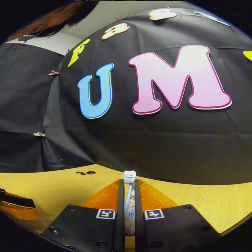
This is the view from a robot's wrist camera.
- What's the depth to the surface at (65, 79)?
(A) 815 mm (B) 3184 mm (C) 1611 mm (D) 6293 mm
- A
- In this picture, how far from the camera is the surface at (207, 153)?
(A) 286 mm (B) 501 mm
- A
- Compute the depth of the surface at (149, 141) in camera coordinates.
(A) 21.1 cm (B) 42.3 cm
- B
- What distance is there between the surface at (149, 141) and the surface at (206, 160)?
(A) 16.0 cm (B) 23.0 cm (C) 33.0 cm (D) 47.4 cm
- B
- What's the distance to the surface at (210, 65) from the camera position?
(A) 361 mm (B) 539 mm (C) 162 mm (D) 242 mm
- D
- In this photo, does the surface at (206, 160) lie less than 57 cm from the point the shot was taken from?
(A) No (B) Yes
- B
